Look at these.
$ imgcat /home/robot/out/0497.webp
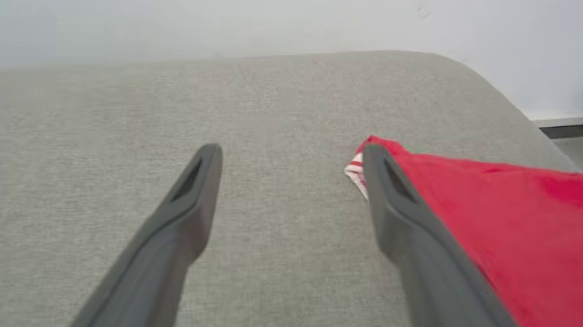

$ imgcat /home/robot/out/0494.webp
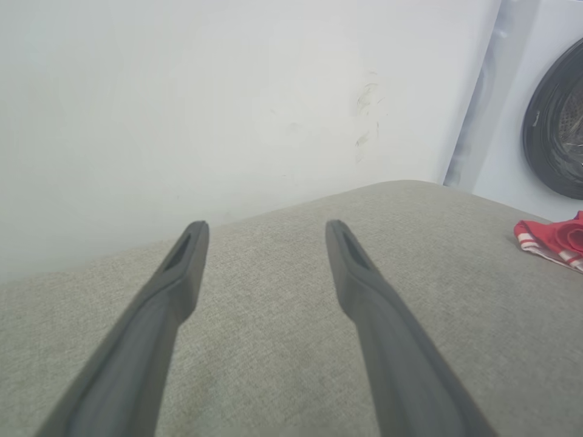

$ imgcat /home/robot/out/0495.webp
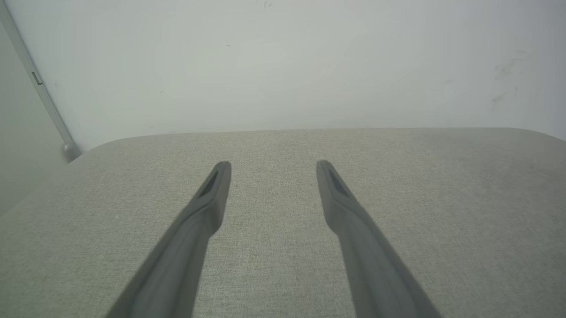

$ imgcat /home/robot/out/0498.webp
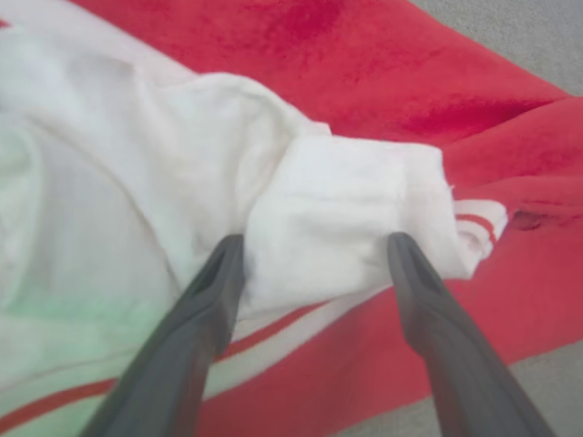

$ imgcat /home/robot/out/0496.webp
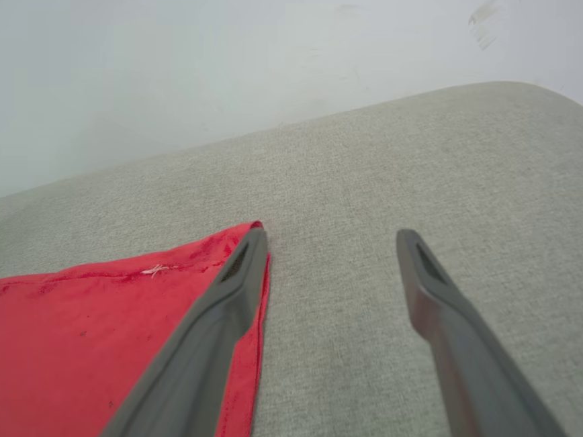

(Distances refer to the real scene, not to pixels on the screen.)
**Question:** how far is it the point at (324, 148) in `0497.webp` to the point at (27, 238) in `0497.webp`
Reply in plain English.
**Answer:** The distance from the point at (324, 148) in `0497.webp` to the point at (27, 238) in `0497.webp` is 20.6 cm.

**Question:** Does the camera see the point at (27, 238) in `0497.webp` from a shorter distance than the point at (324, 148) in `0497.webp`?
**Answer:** yes

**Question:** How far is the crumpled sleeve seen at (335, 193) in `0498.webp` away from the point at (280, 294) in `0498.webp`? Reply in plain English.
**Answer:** The distance from the crumpled sleeve seen at (335, 193) in `0498.webp` to the point at (280, 294) in `0498.webp` is 3.4 cm.

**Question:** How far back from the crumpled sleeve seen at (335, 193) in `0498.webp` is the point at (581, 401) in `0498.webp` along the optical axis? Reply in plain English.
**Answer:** The point at (581, 401) in `0498.webp` is farther from the camera than the crumpled sleeve seen at (335, 193) in `0498.webp` by 7.1 cm.

